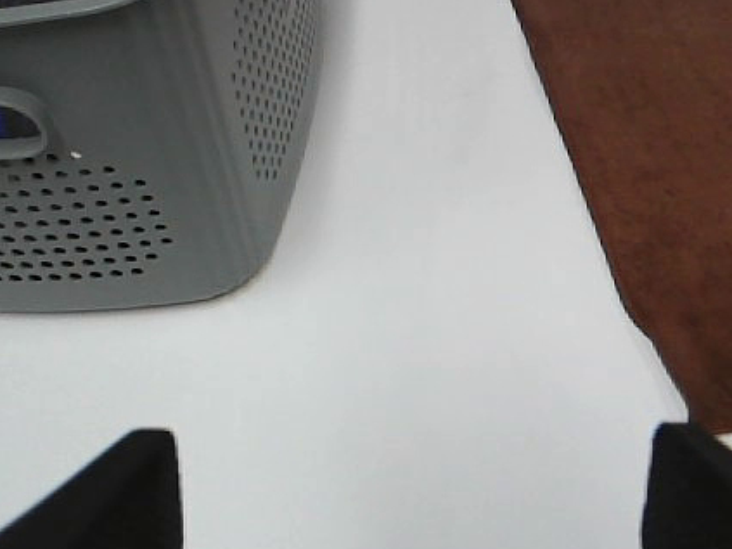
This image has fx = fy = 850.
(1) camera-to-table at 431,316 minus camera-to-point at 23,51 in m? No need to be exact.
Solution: The gap is 0.12 metres.
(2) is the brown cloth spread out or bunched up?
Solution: spread out flat
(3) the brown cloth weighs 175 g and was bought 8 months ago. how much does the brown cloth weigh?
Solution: 175 g
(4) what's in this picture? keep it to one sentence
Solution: a grey plastic basket with holes and a brown cloth sit on a white surface, with the dark tips of a gripper at the bottom corners.
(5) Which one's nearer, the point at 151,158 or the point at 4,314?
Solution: The point at 151,158 sits closer.
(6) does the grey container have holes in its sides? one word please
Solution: yes
